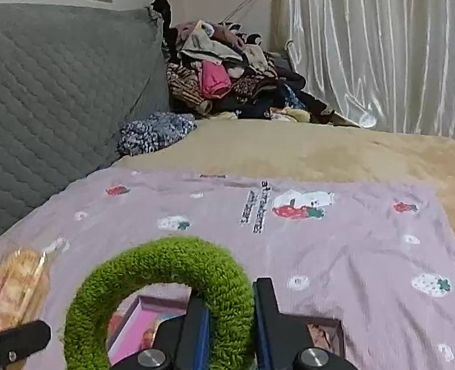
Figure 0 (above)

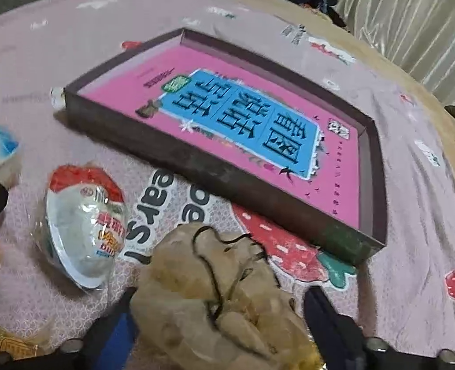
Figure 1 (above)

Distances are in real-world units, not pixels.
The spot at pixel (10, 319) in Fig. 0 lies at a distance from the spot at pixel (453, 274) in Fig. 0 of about 66 centimeters.
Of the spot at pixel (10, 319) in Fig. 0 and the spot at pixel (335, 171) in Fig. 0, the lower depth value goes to the spot at pixel (10, 319) in Fig. 0.
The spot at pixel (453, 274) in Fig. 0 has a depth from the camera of 53 centimeters.
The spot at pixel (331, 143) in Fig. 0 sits 132 centimeters from the camera.
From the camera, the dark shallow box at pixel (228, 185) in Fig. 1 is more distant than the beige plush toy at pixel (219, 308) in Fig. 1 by 10 centimeters.
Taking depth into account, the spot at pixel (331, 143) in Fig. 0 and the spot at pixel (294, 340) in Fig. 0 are 132 centimeters apart.
